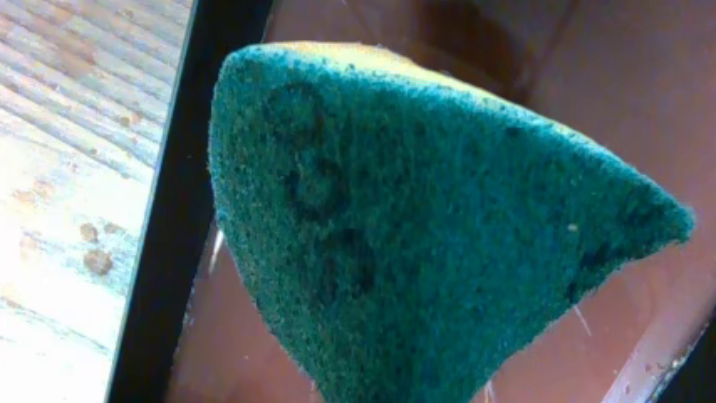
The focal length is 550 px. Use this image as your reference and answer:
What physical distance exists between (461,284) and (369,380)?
0.058 feet

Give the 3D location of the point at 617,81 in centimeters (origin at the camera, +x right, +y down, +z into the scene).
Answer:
(7.8, -3.6, 16.1)

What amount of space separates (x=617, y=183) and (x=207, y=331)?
0.171 m

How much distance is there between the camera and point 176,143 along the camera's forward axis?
16.5cm

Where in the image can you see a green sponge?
(416, 252)

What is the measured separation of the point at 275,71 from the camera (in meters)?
0.069

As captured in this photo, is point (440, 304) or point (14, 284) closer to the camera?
point (440, 304)

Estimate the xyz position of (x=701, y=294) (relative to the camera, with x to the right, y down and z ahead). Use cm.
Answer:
(11.7, 3.1, 17.6)

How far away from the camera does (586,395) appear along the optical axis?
194 millimetres

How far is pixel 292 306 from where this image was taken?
0.074 meters

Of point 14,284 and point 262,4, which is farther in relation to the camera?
point 14,284

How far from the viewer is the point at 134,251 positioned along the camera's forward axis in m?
0.200

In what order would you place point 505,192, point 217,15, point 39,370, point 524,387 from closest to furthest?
1. point 505,192
2. point 217,15
3. point 524,387
4. point 39,370

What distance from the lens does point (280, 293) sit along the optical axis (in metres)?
0.075

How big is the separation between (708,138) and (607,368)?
0.086 meters

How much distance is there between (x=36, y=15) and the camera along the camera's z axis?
0.178 metres

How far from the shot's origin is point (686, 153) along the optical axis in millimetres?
164

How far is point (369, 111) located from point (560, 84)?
0.118 metres
